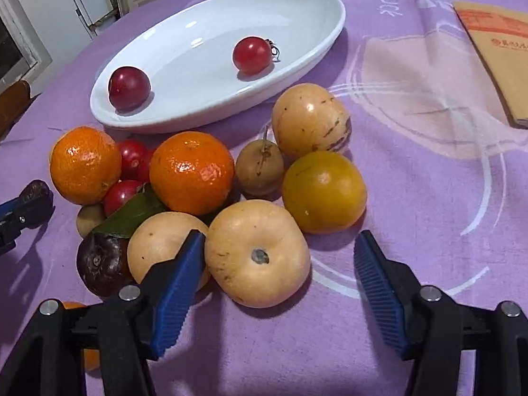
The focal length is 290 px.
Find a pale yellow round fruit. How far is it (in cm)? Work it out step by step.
Position in the image: (256, 248)
Edge pixels: (214, 278), (299, 228)
Size in pixels = sqrt((299 - 214)^2 + (278 - 228)^2) = 99 px
Real size ≈ 3.9 cm
Distance = focal length * real size / size in pixels = 290 * 3.9 / 99 = 11.4 cm
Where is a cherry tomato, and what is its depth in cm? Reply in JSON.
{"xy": [133, 150], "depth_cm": 17.6}
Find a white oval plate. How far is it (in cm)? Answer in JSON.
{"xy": [185, 53], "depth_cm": 30.2}
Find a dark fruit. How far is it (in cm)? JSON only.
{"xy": [130, 83], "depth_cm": 21.7}
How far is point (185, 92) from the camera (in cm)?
24.1
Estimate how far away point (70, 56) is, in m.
1.130
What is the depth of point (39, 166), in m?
0.256
